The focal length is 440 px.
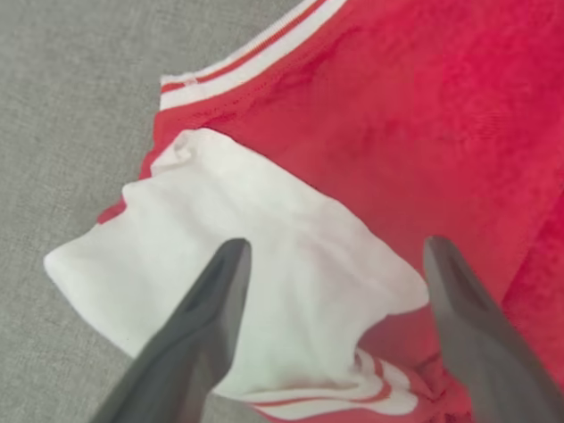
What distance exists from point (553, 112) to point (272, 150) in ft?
0.357

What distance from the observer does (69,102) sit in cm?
22.8

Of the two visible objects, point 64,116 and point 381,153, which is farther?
point 64,116

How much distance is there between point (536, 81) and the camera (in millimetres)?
144

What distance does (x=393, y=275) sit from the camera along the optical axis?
15.0 centimetres

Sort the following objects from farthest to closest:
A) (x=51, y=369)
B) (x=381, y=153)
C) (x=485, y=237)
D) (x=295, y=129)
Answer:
(x=51, y=369), (x=295, y=129), (x=381, y=153), (x=485, y=237)

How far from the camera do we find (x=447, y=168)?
0.495 feet

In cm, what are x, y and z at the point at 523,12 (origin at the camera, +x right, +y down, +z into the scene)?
(8.9, -7.4, 14.9)

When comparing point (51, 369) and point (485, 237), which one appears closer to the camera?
point (485, 237)

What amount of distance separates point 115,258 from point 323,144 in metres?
0.093

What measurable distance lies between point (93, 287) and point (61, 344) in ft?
0.206

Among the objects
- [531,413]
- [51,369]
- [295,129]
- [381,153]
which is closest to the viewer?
[531,413]

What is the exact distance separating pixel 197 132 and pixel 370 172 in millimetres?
77

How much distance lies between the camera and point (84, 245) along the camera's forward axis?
186 millimetres

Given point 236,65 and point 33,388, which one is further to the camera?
point 33,388

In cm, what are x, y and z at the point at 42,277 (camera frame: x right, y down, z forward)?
(-11.3, 3.2, 22.5)

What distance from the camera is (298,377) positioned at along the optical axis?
0.152m

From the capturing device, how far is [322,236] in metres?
0.161

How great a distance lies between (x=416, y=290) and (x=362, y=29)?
0.109 metres

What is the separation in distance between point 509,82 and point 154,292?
152 millimetres

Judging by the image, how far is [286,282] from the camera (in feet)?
0.516

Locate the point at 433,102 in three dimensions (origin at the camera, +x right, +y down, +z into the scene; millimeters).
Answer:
(57, -42, 158)

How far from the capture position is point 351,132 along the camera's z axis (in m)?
0.172
